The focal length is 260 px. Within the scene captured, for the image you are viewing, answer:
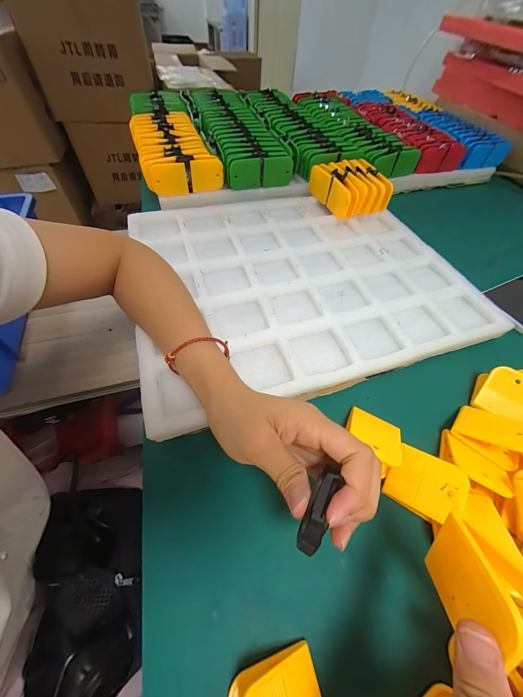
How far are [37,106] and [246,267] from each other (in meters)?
1.464

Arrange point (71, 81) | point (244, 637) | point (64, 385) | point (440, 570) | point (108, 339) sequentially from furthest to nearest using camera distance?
point (71, 81)
point (108, 339)
point (64, 385)
point (244, 637)
point (440, 570)

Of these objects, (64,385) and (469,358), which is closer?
(469,358)

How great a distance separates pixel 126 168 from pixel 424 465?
6.138 ft

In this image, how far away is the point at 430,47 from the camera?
2.241 ft

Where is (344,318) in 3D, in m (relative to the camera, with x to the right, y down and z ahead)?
(0.101, -0.039, 0.317)

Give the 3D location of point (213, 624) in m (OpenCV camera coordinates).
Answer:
(-0.034, 0.192, 0.191)

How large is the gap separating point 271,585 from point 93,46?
1.738 meters

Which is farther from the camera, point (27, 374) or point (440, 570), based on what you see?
point (27, 374)

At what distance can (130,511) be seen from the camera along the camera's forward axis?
0.335 m

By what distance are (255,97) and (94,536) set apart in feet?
2.986

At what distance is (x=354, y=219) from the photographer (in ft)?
1.447

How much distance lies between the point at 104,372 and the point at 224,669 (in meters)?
0.340

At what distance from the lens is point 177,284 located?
258mm

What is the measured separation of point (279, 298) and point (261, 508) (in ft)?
0.749

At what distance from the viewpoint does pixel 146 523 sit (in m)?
0.221

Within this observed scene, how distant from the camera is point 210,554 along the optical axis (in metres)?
0.214

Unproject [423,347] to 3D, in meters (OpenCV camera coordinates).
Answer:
(0.182, -0.002, 0.294)

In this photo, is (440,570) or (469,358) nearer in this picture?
(440,570)

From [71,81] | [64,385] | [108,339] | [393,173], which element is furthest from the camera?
[71,81]

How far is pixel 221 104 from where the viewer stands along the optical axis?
1.840 ft

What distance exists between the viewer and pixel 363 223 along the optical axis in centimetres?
45.1

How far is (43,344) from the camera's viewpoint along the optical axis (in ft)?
1.355
